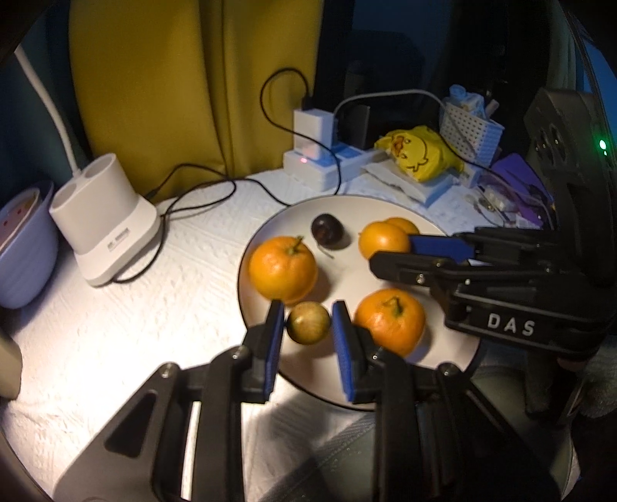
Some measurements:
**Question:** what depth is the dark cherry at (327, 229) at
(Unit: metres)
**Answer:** It's roughly 0.184m from the lens.

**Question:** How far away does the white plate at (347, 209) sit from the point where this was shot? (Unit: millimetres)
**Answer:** Depth: 210mm.

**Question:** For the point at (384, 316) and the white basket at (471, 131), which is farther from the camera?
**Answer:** The white basket at (471, 131) is further away.

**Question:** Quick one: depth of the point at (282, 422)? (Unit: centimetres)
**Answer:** It's about 10.7cm away.

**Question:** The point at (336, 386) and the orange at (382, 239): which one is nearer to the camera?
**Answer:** Closer: the point at (336, 386)

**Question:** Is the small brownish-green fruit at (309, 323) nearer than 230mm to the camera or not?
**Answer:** Yes.

